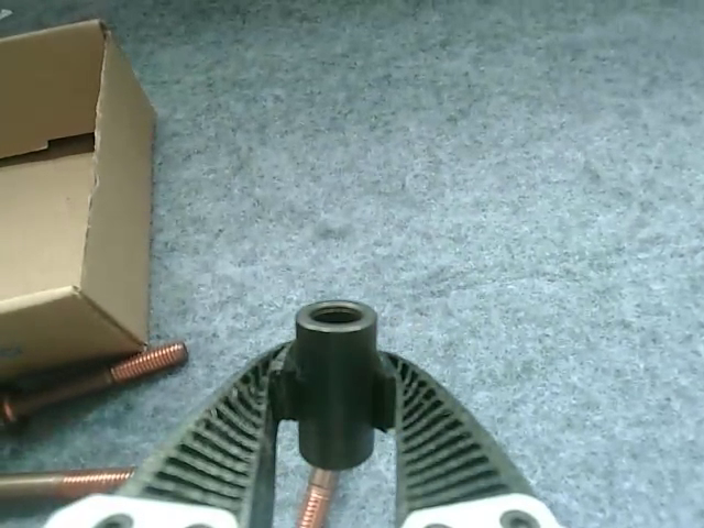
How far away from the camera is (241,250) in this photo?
22.8cm

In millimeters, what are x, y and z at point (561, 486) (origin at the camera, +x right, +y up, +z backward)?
(67, -75, -169)

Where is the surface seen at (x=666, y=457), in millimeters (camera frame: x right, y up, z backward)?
(104, -67, -172)

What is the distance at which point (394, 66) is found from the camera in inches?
11.34

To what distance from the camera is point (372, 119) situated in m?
0.266

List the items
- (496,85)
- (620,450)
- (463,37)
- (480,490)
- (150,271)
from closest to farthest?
(480,490) < (620,450) < (150,271) < (496,85) < (463,37)

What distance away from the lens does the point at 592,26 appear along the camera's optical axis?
294 mm

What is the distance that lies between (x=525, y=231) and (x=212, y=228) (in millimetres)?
145

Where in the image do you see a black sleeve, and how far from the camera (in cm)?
(337, 380), 10.9 cm

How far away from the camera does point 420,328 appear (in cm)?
20.2

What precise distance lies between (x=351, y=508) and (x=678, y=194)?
7.75 inches

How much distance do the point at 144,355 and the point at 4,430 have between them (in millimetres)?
60

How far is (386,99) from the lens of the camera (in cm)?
27.4

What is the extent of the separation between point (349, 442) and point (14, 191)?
0.238 meters

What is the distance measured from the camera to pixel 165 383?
19.7 centimetres

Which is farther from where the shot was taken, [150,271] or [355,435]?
[150,271]

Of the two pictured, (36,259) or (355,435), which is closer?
(355,435)

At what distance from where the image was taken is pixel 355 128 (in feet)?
0.865
